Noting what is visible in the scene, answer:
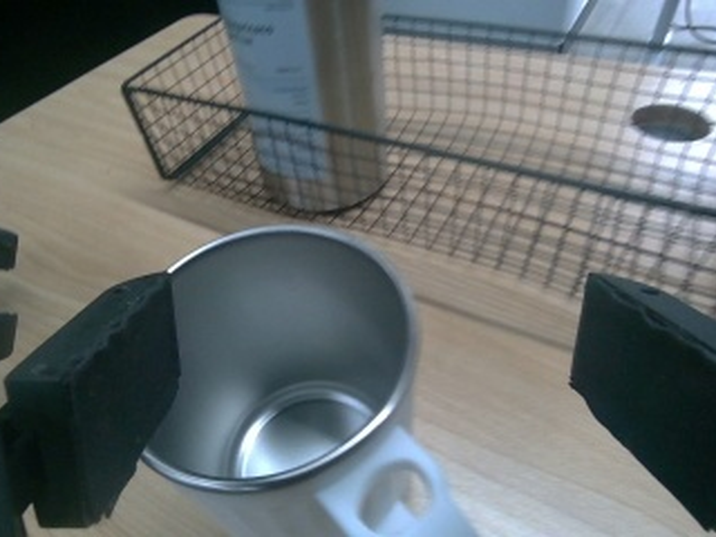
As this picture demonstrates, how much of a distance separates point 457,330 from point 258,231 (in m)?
0.129

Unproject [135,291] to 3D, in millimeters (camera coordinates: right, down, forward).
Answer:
(-36, 4, 77)

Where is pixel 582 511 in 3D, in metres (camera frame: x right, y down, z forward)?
(0.086, 0.093, 0.189)

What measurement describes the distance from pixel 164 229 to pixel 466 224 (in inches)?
7.86

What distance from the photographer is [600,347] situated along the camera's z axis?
82 mm

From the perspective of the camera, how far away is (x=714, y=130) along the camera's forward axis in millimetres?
345

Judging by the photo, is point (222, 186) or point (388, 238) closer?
point (388, 238)

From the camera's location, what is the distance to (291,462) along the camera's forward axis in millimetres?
210

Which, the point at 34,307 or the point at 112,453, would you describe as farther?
the point at 34,307

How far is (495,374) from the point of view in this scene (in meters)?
0.232

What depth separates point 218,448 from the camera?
19.9 centimetres

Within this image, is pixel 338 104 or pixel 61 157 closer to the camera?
pixel 338 104

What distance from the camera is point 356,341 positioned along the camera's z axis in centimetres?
19.4

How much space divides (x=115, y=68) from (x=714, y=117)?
0.560m

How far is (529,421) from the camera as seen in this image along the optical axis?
215 mm

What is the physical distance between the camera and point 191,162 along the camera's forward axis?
1.193 feet

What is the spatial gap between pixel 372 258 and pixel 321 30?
0.473 feet

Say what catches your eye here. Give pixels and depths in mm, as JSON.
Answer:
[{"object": "mug", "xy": [291, 379], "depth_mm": 218}, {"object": "canister", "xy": [307, 95], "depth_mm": 256}]
